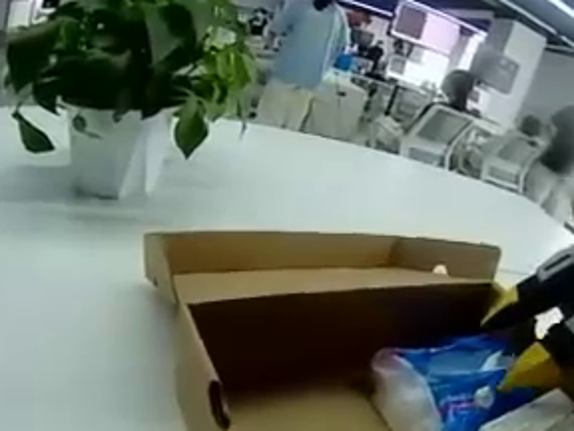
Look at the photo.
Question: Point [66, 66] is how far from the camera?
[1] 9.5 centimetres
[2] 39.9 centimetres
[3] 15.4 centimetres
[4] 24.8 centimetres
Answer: [2] 39.9 centimetres

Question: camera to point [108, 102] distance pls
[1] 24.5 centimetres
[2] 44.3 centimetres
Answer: [2] 44.3 centimetres

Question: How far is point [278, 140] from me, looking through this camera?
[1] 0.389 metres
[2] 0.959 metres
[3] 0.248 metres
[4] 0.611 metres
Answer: [2] 0.959 metres

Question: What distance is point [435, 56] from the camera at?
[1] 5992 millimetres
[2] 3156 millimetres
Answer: [2] 3156 millimetres

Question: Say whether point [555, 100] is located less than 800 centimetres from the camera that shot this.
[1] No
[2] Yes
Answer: [2] Yes

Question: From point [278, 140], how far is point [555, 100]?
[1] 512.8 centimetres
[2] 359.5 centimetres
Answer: [1] 512.8 centimetres

